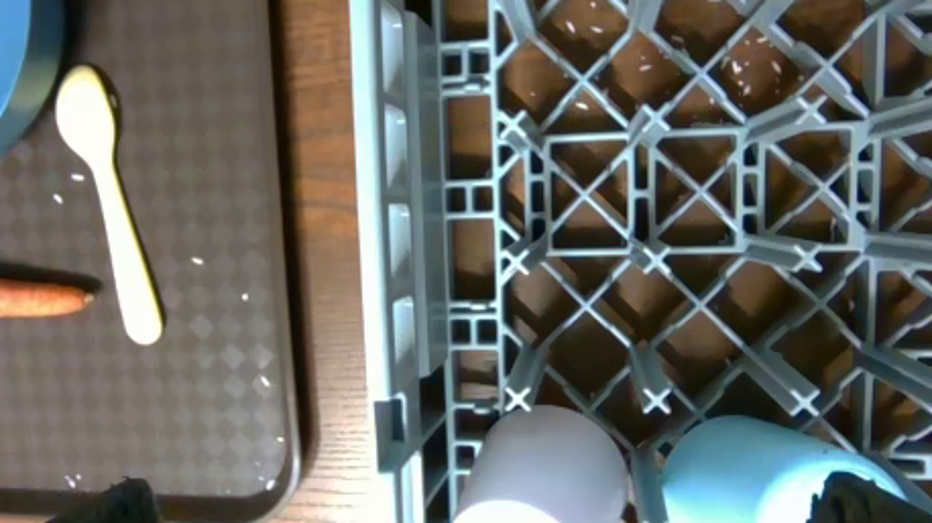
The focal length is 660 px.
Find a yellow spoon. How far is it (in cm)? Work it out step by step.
Position in the image: (84, 114)
Endpoints: (71, 72), (153, 343)
Size in pixels = sqrt((153 - 71)^2 + (343 - 72)^2) = 283 px
True size ≈ 15.8 cm
Depth = focal length * true size / size in pixels = 660 * 15.8 / 283 = 36.8 cm
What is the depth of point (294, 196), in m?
0.362
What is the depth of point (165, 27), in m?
0.360
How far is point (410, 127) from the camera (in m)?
0.286
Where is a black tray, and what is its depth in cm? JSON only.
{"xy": [43, 410], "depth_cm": 40.5}
